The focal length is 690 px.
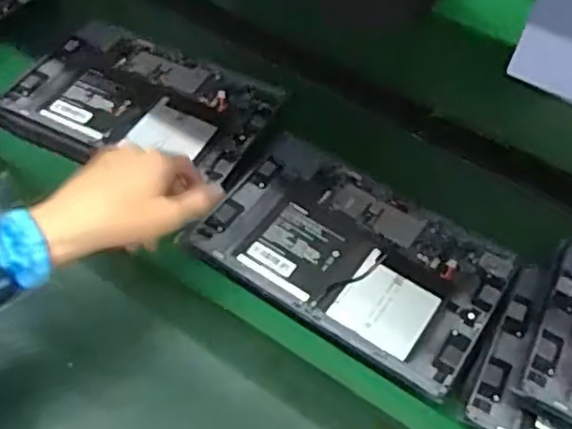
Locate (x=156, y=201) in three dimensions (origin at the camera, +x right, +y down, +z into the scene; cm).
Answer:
(-9.6, -0.9, 51.2)

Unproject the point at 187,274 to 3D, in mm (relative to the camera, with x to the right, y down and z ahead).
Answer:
(-85, 52, 595)

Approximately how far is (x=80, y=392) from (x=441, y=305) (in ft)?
1.00

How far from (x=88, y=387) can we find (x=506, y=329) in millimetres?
345

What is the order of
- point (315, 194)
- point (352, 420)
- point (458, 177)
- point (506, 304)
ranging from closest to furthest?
point (352, 420) < point (506, 304) < point (315, 194) < point (458, 177)

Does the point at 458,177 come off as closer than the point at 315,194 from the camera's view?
No

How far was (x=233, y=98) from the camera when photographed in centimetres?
72.7

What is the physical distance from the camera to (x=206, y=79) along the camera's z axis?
0.74 m

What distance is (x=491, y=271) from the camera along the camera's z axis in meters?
0.61

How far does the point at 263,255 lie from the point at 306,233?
0.05 meters

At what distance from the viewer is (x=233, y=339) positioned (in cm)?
57.0

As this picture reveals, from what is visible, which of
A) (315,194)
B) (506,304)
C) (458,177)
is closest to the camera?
(506,304)

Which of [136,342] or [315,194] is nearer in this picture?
[136,342]

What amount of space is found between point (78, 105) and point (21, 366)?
0.28 meters

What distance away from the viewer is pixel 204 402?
21.34 inches

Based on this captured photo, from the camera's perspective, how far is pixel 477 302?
0.59 metres

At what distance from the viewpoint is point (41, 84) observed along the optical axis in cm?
73.5

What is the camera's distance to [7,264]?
1.497 feet

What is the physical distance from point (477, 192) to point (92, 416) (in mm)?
441

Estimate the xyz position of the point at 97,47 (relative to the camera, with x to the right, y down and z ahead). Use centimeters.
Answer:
(-21.2, -18.8, 77.7)

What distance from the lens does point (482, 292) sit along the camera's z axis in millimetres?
592

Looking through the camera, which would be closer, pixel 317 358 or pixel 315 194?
pixel 317 358

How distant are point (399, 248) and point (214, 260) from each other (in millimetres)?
165
